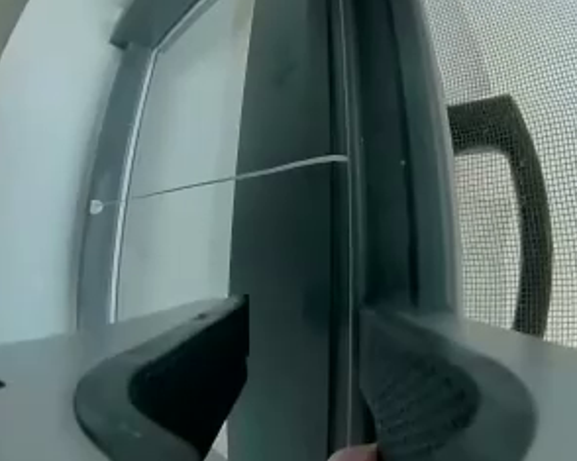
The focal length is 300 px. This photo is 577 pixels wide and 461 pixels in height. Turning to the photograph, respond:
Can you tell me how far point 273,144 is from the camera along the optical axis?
136 millimetres

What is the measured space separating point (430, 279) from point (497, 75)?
0.389 ft

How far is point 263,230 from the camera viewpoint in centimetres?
14.0

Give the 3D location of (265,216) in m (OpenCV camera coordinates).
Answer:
(-0.011, -0.006, 0.139)

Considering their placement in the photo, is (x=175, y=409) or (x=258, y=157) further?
(x=258, y=157)

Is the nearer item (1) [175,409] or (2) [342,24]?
(1) [175,409]

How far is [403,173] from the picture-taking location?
0.357ft

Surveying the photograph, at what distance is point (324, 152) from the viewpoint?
11.8 centimetres

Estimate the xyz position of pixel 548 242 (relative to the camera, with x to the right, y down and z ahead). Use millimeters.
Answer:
(106, 11, 99)

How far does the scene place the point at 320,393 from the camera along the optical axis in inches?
4.71

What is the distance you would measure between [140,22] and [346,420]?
76.8cm

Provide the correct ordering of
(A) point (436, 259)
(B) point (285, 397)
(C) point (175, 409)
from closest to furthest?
1. (C) point (175, 409)
2. (A) point (436, 259)
3. (B) point (285, 397)

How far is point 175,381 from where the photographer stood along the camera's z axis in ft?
0.249

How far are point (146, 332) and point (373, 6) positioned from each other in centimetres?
15.9

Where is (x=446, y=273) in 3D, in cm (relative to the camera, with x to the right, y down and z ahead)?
(5.7, 1.8, 10.3)

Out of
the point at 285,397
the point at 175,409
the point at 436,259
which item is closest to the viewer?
the point at 175,409

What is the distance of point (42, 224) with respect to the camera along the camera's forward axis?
570 mm

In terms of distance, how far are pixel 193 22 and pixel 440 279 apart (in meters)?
0.683

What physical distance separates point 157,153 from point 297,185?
1.704ft

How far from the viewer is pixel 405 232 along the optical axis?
4.32 inches

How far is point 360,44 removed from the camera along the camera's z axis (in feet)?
0.380

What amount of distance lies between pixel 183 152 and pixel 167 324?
0.456 meters

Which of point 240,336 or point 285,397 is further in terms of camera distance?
point 285,397
